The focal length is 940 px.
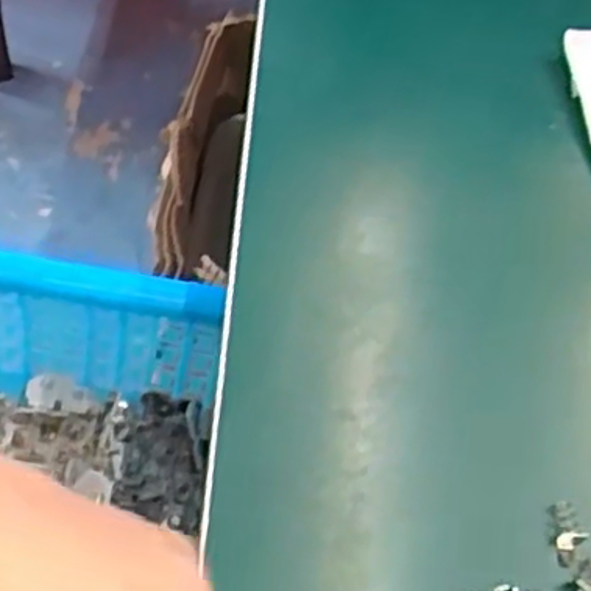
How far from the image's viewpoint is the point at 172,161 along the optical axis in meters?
0.70

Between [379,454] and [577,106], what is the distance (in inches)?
5.62

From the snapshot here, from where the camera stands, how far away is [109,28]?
43.53 inches

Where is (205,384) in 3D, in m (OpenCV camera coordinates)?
(-0.037, 0.035, 0.385)

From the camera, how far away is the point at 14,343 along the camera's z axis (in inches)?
14.63

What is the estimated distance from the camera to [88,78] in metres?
1.11

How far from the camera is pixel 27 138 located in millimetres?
1107

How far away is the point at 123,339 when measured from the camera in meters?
0.36

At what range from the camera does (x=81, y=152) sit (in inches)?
43.76

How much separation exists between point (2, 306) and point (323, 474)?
14.8 centimetres

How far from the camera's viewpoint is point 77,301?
1.113 ft

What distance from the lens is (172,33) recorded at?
1.11 metres

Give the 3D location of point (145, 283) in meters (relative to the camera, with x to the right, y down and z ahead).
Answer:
(-0.055, -0.005, 0.338)

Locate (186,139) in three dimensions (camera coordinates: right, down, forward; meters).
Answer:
(-0.085, -0.120, 0.714)
